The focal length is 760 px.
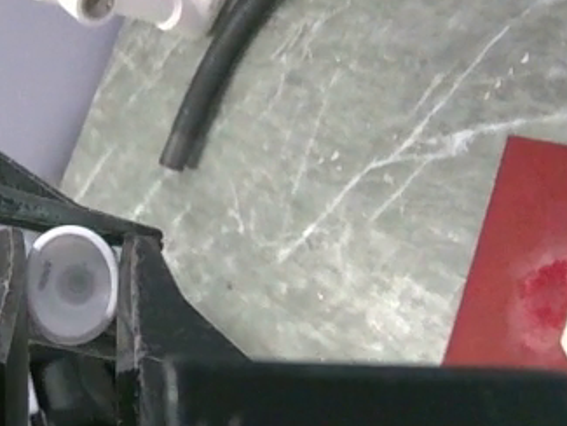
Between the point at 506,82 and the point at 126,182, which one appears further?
the point at 126,182

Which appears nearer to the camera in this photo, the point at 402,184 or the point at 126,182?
the point at 402,184

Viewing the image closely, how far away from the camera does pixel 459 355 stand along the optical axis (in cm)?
49.9

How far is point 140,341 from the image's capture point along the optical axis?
0.088 m

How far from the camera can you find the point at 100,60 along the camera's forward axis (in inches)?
30.77

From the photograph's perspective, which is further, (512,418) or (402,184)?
(402,184)

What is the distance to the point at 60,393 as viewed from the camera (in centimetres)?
54.3

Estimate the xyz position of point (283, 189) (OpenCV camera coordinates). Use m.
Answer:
(-0.003, -0.019, 0.603)

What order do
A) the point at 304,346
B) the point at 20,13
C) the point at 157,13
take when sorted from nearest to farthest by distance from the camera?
the point at 304,346 < the point at 157,13 < the point at 20,13

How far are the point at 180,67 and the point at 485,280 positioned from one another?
1.119ft

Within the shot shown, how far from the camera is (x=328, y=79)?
0.582 metres

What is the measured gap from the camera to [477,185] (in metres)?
0.503

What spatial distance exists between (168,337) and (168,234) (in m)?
0.602

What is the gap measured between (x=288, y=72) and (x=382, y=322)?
205 millimetres

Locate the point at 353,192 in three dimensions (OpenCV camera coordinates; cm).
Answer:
(4.6, -1.5, 56.1)

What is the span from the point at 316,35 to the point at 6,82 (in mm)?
329

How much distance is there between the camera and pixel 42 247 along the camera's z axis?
131 millimetres

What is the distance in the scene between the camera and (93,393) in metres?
0.548

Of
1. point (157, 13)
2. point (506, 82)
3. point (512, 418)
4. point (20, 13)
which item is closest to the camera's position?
point (512, 418)

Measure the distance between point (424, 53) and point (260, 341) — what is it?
0.247m

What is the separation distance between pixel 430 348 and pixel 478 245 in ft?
0.241

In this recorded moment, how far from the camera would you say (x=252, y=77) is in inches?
24.90

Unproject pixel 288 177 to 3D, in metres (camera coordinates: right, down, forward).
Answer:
(0.001, -0.028, 0.601)
